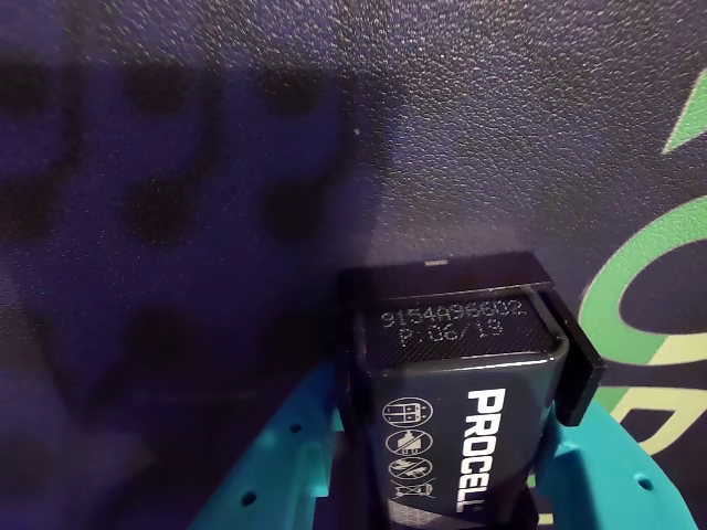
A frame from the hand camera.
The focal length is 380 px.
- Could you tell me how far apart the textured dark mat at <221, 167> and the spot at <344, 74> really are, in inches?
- 1.2 inches
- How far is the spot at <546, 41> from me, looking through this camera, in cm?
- 6.7 centimetres
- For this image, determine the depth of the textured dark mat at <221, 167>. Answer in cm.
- 7.8 centimetres
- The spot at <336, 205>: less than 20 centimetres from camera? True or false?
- True
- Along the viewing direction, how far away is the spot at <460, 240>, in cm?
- 8.8 centimetres
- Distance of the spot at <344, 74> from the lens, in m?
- 0.070 metres
